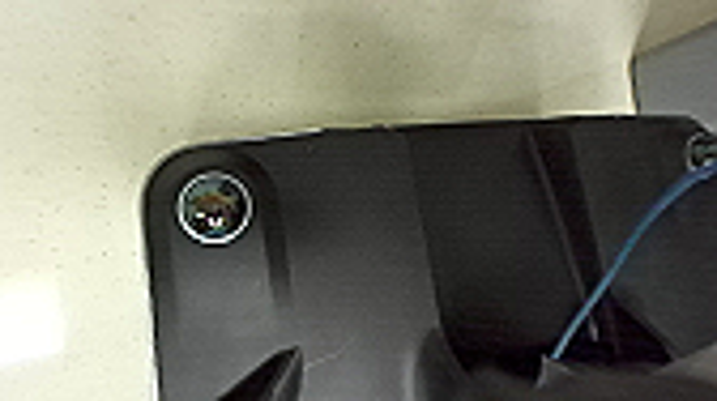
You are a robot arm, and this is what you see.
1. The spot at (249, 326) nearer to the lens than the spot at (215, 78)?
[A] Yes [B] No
A
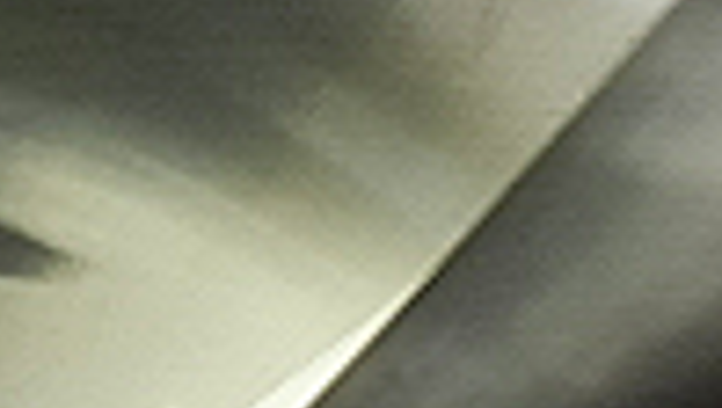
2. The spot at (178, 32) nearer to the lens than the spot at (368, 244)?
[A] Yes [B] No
A
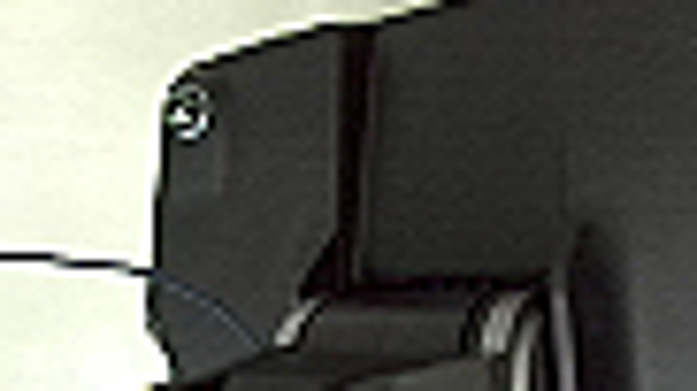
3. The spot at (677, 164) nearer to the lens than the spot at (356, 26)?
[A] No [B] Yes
B
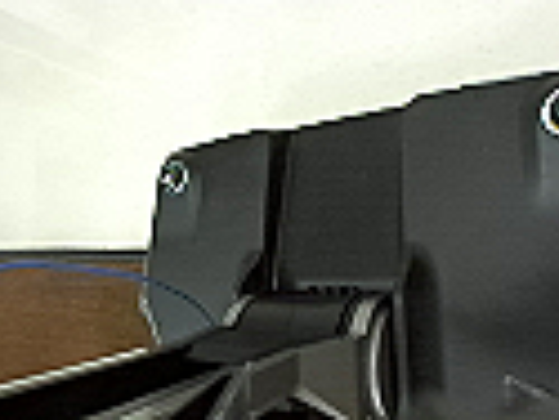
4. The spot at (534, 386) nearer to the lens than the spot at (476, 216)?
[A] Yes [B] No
A
